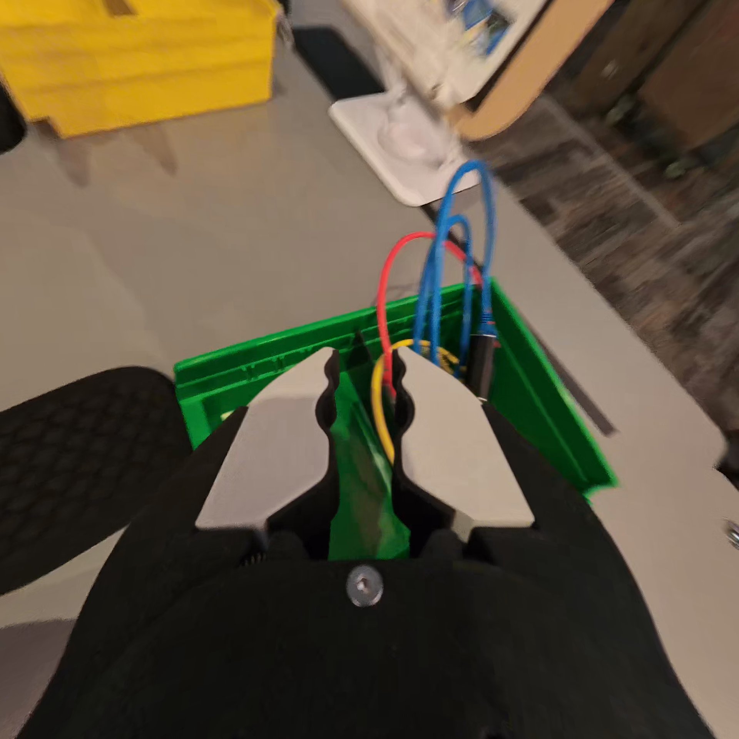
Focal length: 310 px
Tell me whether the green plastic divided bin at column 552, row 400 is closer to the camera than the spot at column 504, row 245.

Yes.

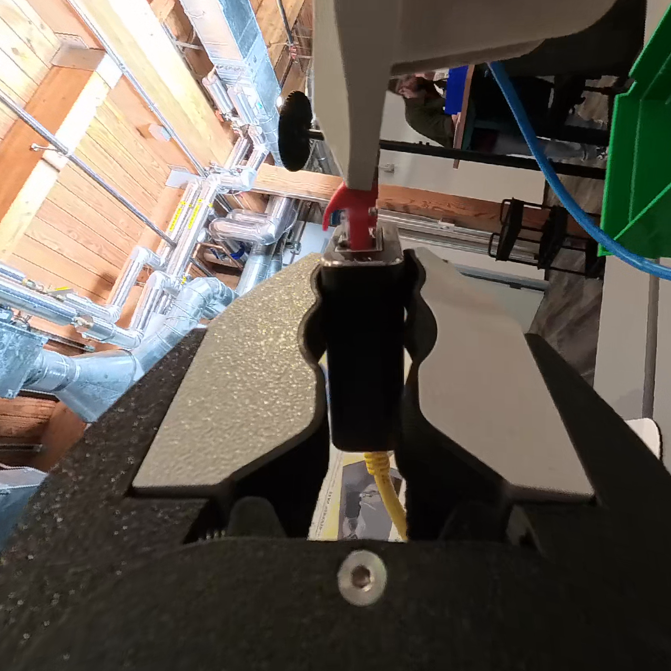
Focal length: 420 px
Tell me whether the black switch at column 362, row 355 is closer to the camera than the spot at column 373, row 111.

No.

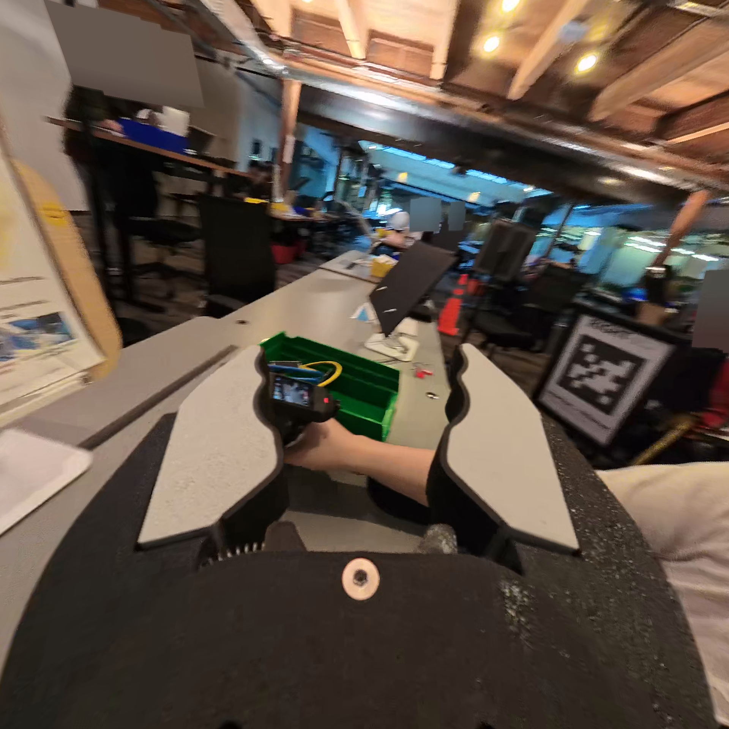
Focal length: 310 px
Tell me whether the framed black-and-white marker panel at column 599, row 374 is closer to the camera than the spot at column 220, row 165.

Yes.

